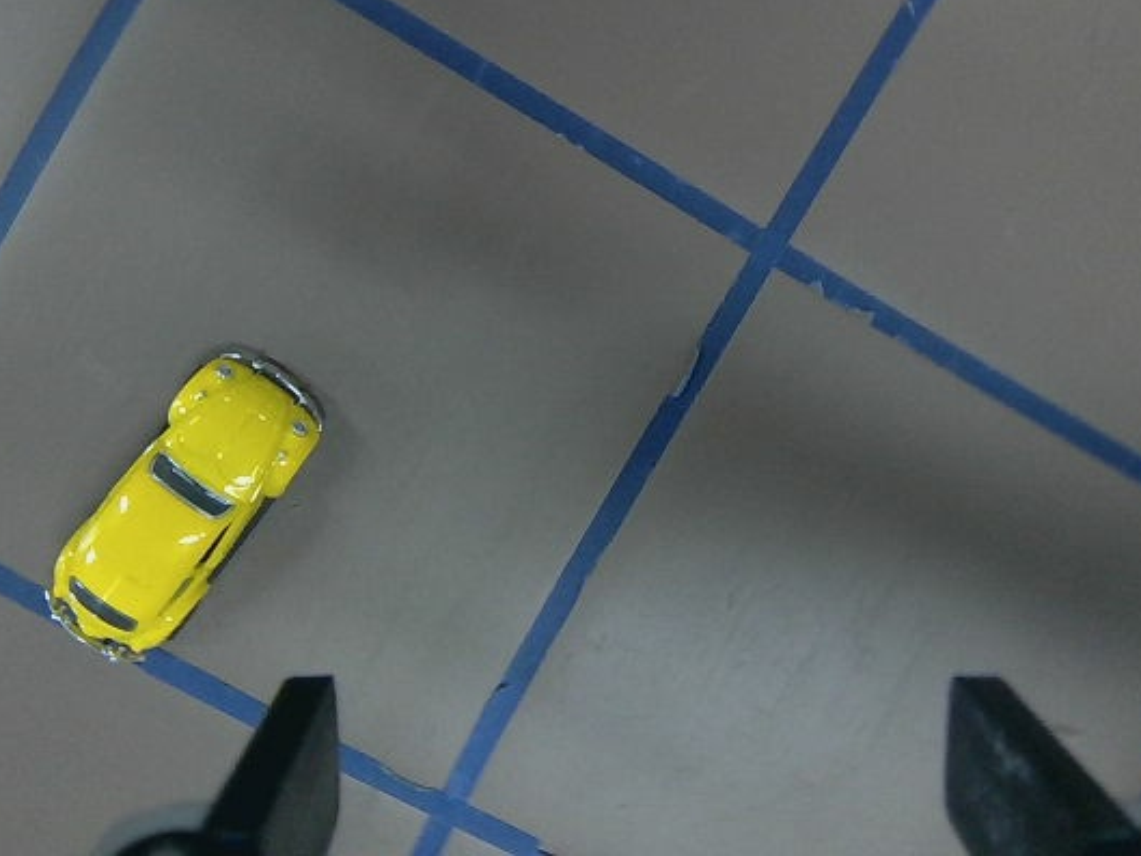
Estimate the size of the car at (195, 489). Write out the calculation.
Real size ≈ 10.8 cm
Opposite edges: (83, 641), (285, 369)
Size in pixels = √((285 − 83)² + (641 − 369)²) = 339 px
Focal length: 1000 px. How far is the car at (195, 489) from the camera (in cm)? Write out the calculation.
Depth = focal length × real size ÷ size in pixels = 1000 × 10.8 ÷ 339 = 31.9 cm
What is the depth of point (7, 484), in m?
0.323
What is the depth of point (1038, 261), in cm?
33.5
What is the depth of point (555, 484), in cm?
33.2
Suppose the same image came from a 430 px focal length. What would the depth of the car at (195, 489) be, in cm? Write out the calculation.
Depth = focal length × real size ÷ size in pixels = 430 × 10.8 ÷ 339 = 13.7 cm
